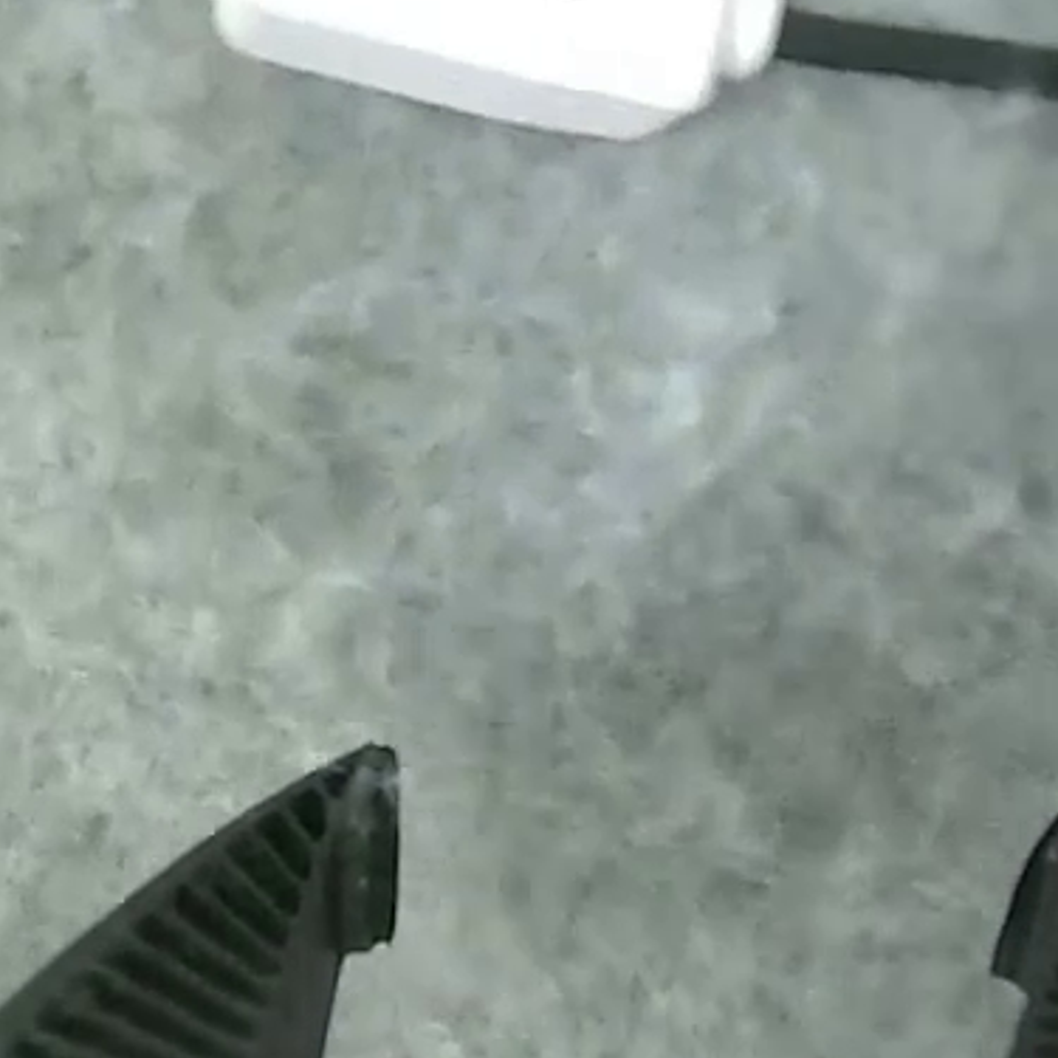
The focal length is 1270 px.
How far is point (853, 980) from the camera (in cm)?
15.9
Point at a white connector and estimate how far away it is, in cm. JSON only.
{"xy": [557, 21], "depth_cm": 12.5}
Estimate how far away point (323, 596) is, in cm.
14.8
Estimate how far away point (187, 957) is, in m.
0.099
